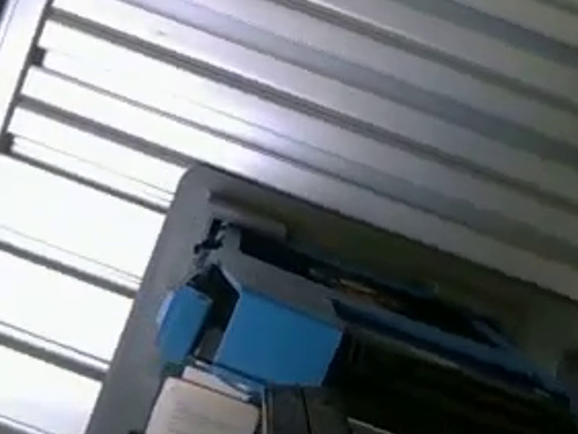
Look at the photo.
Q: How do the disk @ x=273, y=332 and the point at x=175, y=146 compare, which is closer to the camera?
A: The disk @ x=273, y=332.
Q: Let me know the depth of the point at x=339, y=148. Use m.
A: 0.345 m.
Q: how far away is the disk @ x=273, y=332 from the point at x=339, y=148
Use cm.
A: 16.5 cm.
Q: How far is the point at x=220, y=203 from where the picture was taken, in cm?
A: 33.8 cm.
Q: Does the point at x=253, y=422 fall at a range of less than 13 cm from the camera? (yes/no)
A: No.
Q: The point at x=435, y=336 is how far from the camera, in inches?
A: 9.2 in.
